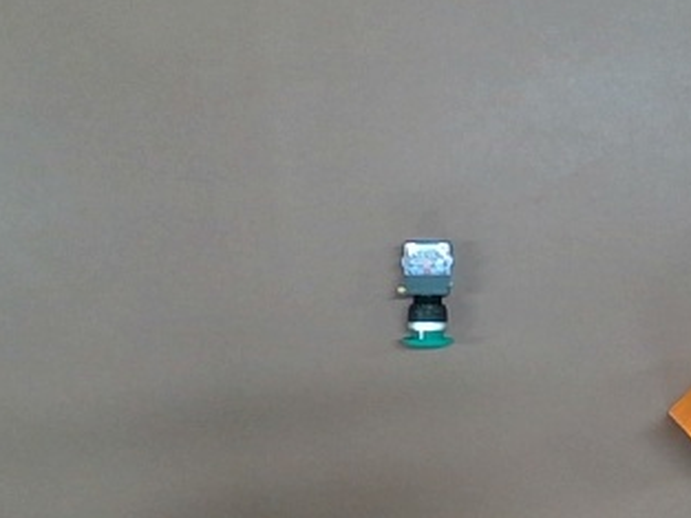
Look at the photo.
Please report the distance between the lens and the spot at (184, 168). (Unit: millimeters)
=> 669
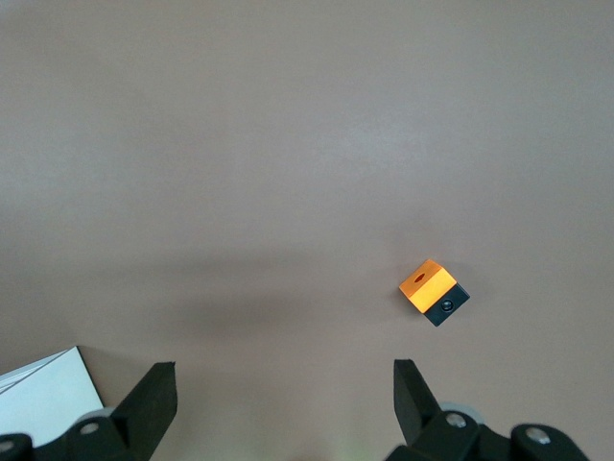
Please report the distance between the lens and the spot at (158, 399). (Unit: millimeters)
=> 134
